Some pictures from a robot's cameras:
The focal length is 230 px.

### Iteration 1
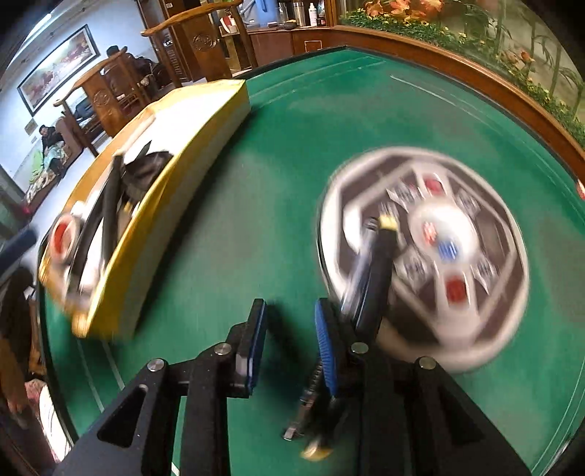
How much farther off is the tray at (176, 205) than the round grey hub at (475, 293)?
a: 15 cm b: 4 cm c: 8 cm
b: 4 cm
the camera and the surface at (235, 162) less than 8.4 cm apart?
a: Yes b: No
b: No
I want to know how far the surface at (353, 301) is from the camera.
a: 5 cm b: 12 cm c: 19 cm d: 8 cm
b: 12 cm
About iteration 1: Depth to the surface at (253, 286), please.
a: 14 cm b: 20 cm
a: 14 cm
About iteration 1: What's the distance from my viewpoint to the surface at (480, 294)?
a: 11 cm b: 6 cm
a: 11 cm

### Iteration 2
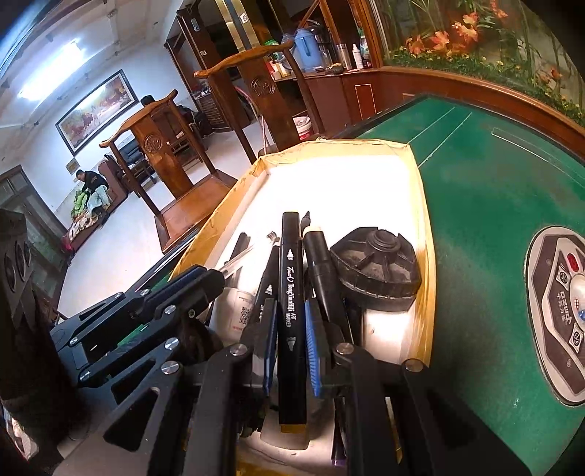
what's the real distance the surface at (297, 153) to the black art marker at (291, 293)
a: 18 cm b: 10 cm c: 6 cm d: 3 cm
a: 18 cm
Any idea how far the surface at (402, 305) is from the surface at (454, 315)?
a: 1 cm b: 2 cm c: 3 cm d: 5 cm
d: 5 cm
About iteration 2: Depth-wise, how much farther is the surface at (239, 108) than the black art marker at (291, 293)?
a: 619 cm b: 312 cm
b: 312 cm
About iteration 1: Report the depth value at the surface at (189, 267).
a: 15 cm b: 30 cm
a: 15 cm

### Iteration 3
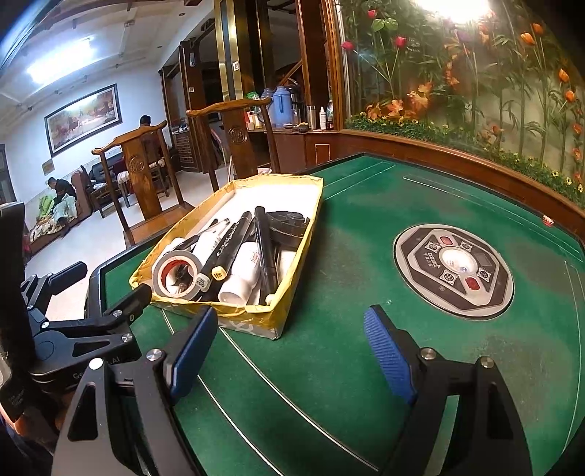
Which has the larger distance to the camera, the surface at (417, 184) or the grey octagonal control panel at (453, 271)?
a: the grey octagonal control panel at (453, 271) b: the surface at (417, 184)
b: the surface at (417, 184)
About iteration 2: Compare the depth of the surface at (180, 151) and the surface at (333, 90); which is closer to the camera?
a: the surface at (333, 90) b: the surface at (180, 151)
a: the surface at (333, 90)
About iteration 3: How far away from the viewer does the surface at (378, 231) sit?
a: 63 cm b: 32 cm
b: 32 cm
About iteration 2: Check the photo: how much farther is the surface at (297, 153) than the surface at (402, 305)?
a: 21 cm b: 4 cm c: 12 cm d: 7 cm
c: 12 cm
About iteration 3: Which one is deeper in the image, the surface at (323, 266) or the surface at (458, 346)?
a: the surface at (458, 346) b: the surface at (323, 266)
b: the surface at (323, 266)
